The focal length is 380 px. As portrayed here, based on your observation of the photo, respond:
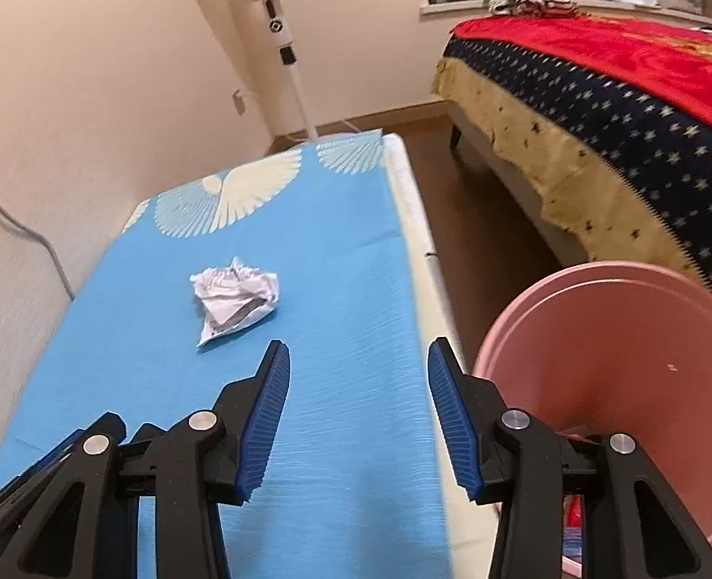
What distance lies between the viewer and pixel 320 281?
1.082 feet

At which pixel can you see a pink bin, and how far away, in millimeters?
[633,378], 296 millimeters

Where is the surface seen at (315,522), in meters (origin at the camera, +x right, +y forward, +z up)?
(-0.022, 0.178, -0.130)

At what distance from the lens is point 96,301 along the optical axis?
0.402m

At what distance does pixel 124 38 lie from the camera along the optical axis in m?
0.539

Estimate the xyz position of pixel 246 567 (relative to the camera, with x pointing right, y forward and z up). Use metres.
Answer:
(-0.061, 0.162, -0.159)

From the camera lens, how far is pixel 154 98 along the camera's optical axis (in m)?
0.670

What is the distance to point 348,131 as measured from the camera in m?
1.430

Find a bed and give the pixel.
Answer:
(692, 150)

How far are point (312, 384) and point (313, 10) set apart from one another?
1.457 m

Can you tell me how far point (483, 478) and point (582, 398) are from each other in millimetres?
381

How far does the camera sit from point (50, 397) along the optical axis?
292 mm

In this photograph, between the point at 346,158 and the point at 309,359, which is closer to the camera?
the point at 309,359

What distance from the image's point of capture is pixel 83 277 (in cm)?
45.1

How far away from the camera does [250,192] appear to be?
51.1 cm

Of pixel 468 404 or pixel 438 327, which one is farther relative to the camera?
pixel 438 327

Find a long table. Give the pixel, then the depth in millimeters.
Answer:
(345, 378), 247 millimeters

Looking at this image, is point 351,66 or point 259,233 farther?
point 351,66

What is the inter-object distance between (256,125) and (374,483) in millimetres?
1418

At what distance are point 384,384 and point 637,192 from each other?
0.313 meters
